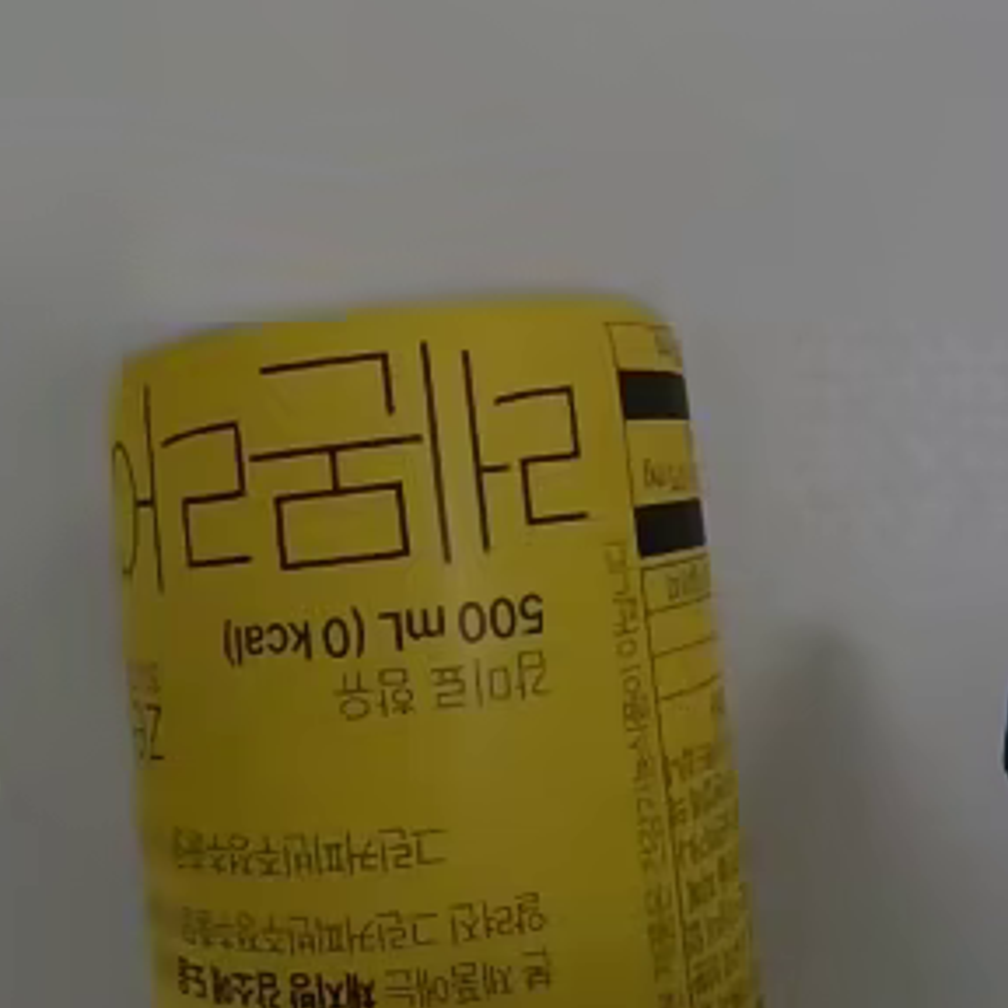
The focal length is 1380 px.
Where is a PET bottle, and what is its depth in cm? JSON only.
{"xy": [428, 883], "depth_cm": 12.0}
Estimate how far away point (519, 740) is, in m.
0.123
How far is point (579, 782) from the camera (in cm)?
12.5
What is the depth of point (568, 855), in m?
0.123
